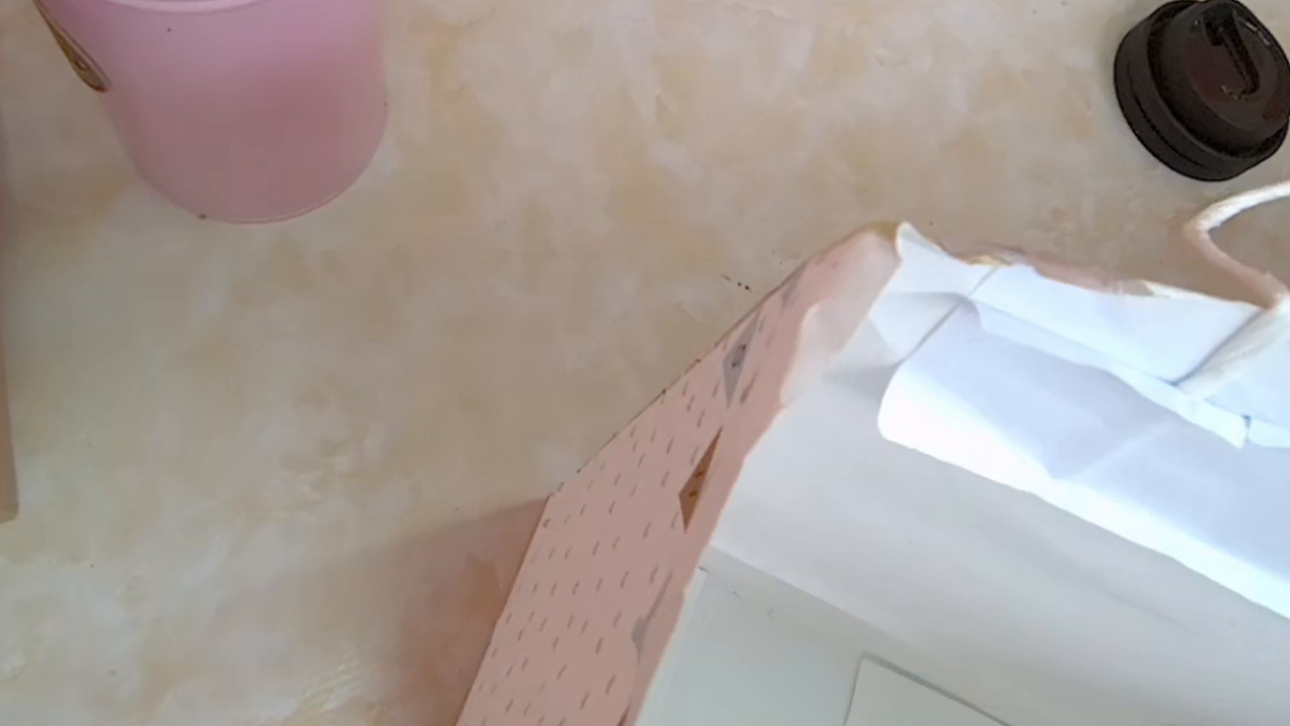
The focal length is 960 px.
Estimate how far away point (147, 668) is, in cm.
32.7
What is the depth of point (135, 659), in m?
0.33
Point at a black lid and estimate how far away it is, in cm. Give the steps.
Position in the image: (1203, 74)
Edge pixels: (1159, 9), (1252, 165)
Apparent span = √((1252 − 1159)² + (165 − 9)²) = 182 px
Actual span ≈ 8.6 cm
Distance from the camera = focal length × actual span ÷ apparent span = 960 × 8.6 ÷ 182 = 45.4 cm
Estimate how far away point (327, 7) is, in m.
0.28
